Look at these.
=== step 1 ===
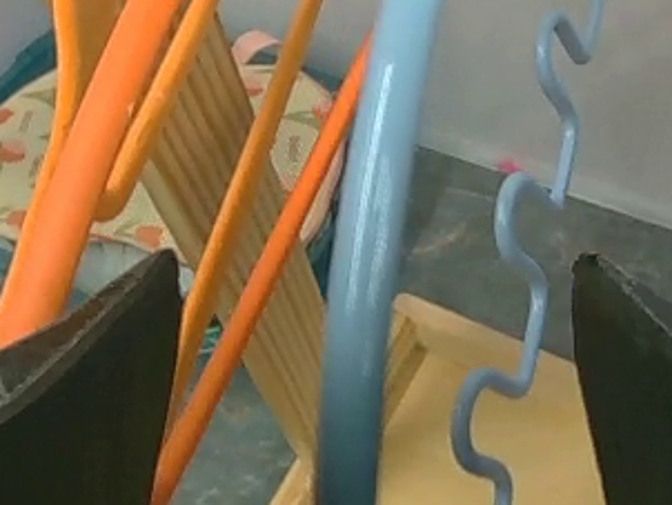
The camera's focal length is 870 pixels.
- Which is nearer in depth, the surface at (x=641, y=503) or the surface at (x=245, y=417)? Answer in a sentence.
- In this photo, of the surface at (x=641, y=503) and the surface at (x=245, y=417), the one closer to the camera is the surface at (x=641, y=503).
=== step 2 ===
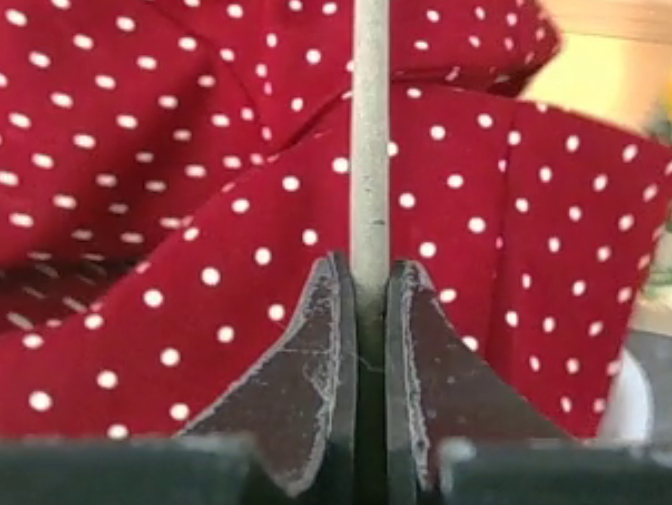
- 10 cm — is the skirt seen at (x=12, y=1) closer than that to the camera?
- Nope.
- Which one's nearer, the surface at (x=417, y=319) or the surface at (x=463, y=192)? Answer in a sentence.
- Depth-wise, of the surface at (x=417, y=319) and the surface at (x=463, y=192), the nearer is the surface at (x=417, y=319).
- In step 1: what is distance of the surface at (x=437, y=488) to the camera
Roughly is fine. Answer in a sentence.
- The camera sees the surface at (x=437, y=488) at a depth of 58 cm.
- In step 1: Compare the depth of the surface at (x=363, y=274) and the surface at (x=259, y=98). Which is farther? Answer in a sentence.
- Between the surface at (x=363, y=274) and the surface at (x=259, y=98), the greater distance from the camera belongs to the surface at (x=259, y=98).
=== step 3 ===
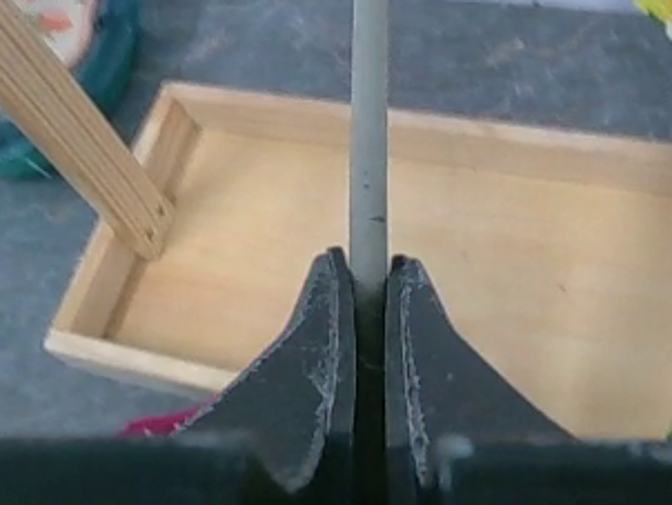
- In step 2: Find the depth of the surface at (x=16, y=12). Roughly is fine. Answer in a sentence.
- The surface at (x=16, y=12) has a depth from the camera of 22 cm.
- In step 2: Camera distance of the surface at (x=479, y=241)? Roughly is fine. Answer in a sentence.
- The surface at (x=479, y=241) appears at a camera distance of 22 cm.
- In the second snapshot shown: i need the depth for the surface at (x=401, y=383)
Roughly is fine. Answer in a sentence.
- The z-distance from the camera to the surface at (x=401, y=383) is 9 cm.
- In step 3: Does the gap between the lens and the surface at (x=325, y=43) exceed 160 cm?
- Nope.
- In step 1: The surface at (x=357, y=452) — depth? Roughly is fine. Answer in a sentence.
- Measured from the camera, the surface at (x=357, y=452) is 13 cm away.
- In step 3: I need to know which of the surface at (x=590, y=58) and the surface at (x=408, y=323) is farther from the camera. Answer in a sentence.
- Between the surface at (x=408, y=323) and the surface at (x=590, y=58), the one that lies farther from the camera is the surface at (x=590, y=58).
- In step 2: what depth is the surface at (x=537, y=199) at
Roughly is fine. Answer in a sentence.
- Looking through the camera, the surface at (x=537, y=199) is about 23 cm away.
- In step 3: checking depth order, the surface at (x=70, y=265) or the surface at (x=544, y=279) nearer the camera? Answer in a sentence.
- Of the surface at (x=70, y=265) and the surface at (x=544, y=279), the shallower in depth is the surface at (x=544, y=279).
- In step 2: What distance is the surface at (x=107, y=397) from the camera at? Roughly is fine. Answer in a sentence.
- In camera coordinates, the surface at (x=107, y=397) has a depth of 20 cm.
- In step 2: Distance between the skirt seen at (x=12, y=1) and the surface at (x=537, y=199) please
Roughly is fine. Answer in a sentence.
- Taking depth into account, the skirt seen at (x=12, y=1) and the surface at (x=537, y=199) are 15 cm apart.
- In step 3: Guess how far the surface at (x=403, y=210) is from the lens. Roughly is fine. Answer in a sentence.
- The depth of the surface at (x=403, y=210) is 68 cm.
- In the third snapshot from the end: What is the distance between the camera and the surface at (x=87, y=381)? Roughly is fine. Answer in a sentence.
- The surface at (x=87, y=381) sits 11 cm from the camera.
